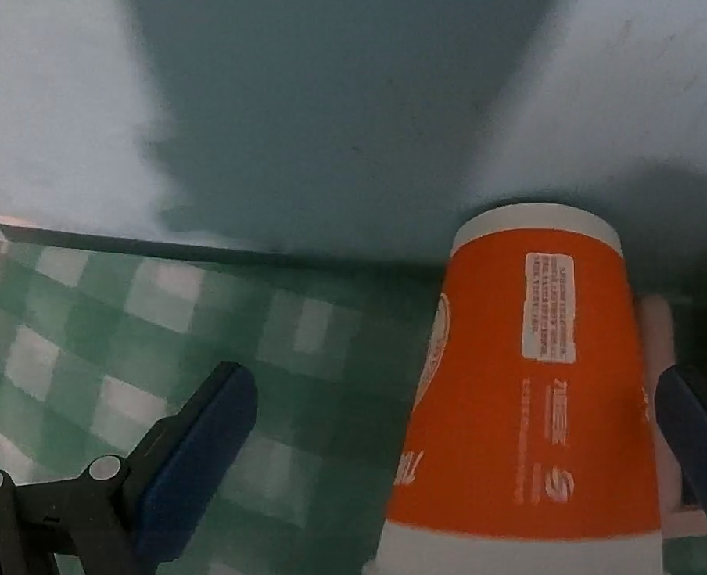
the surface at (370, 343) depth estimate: 7 inches
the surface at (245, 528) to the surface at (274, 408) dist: 2 inches
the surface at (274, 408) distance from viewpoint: 7 inches
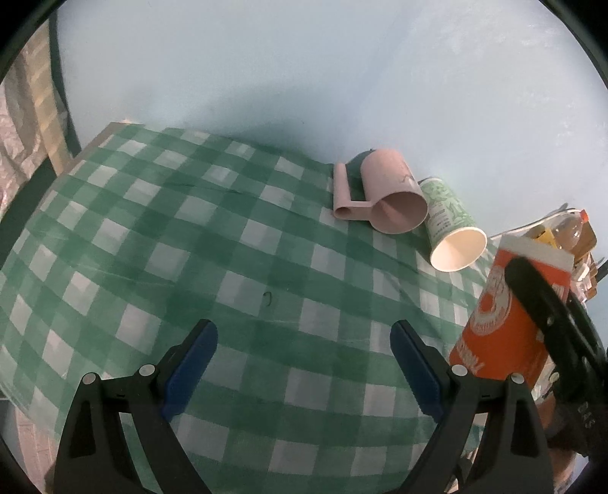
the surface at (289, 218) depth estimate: 9 inches
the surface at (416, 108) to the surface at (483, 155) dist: 6 inches
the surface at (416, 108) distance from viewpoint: 9 inches
